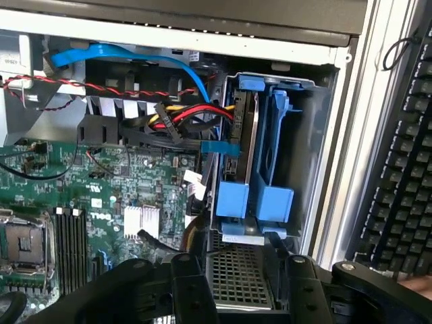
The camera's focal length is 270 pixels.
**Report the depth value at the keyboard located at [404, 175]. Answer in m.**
0.323 m.

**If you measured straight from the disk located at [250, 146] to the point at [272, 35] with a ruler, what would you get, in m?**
0.073 m.

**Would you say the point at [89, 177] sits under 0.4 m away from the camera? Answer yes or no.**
Yes.

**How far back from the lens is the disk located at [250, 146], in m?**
0.192 m.

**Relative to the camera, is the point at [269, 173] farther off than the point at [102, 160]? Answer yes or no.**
No.

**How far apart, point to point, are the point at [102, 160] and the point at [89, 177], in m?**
0.026 m.

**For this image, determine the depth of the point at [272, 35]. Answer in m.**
0.156 m.

